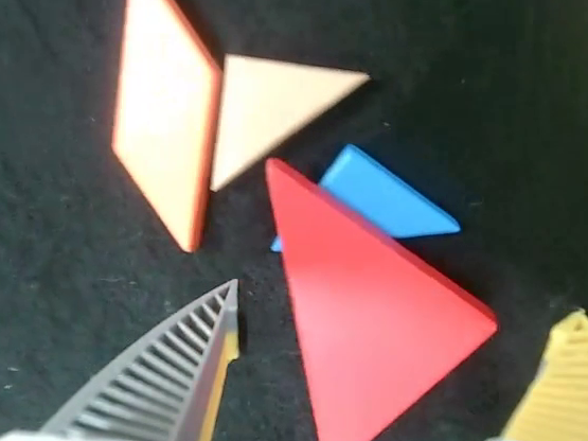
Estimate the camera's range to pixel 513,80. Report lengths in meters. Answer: Roughly 0.118 m.
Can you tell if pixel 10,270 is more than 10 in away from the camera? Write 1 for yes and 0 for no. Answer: 0
